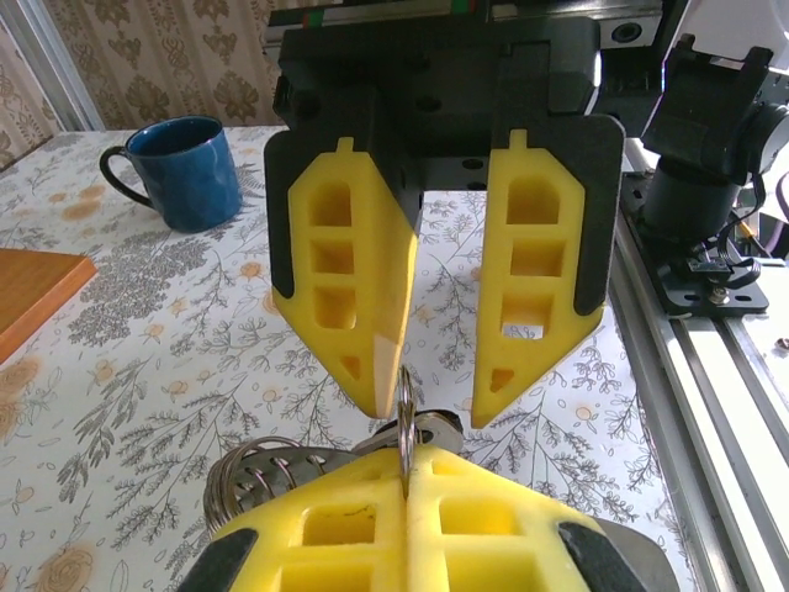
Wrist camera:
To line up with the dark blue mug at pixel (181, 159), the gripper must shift left.
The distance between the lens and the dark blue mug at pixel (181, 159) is 41.7 cm.
